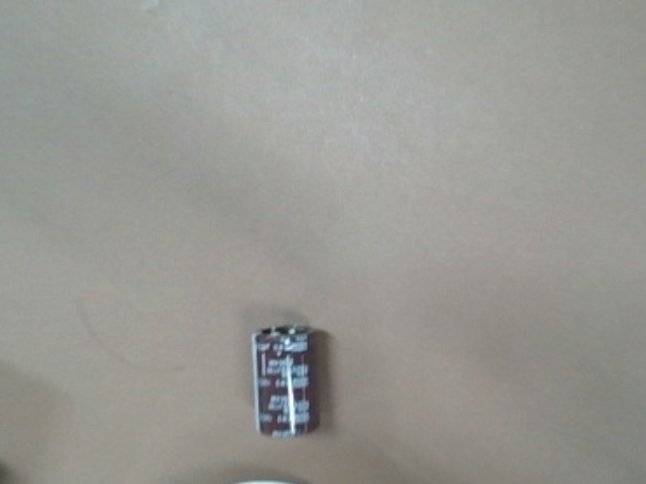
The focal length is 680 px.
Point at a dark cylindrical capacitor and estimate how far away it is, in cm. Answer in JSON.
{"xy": [285, 381], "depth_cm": 29.8}
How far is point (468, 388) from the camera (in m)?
0.313
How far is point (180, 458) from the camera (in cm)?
34.4
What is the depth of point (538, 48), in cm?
28.9
